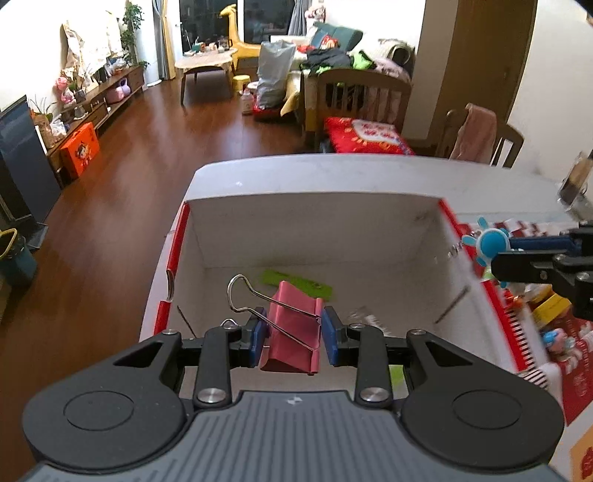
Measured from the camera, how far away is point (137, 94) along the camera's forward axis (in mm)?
3097

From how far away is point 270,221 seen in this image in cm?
28.9

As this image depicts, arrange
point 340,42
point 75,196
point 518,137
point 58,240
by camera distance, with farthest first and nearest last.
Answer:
1. point 340,42
2. point 75,196
3. point 58,240
4. point 518,137

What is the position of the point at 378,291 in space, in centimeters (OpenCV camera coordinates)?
(10.1, 5.3, 32.0)

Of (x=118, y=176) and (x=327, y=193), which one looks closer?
(x=327, y=193)

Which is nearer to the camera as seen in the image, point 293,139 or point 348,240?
point 348,240

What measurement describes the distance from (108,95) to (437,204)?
356.3cm

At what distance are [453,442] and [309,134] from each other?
205.9cm

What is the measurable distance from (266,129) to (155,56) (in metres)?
2.951

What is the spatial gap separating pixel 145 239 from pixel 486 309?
4.932 feet

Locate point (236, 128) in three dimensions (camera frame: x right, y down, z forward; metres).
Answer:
(-0.497, -1.036, 2.230)

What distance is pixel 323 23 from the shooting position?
295.4cm

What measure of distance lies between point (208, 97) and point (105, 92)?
128.1 cm

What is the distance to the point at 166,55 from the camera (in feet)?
10.684

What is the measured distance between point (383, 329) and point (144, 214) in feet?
5.117

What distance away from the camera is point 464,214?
1.417 feet

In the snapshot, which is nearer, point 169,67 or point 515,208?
point 515,208

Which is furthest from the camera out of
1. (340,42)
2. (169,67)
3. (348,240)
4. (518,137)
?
(169,67)

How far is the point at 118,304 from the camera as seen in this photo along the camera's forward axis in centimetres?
107.5

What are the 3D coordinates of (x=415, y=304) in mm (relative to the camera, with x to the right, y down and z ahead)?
(147, 69, 307)

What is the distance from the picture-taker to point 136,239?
1.341 meters

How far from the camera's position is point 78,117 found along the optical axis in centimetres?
182.5

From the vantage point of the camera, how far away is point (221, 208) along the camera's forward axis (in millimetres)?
271
